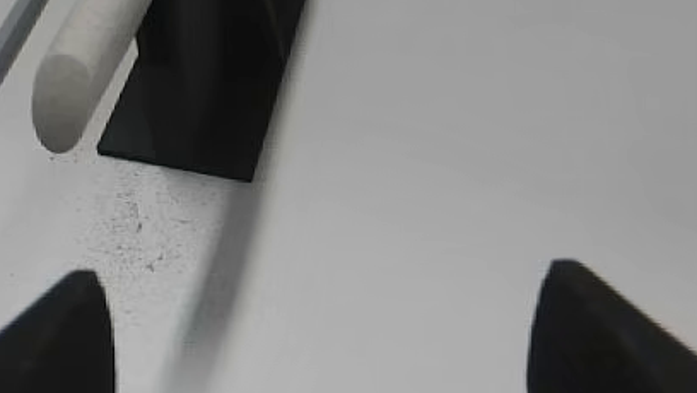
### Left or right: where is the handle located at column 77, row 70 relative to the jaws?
Left

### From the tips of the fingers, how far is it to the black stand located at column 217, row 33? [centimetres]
31 centimetres

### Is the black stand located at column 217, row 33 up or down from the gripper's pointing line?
Down

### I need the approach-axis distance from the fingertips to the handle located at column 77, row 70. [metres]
0.15 metres

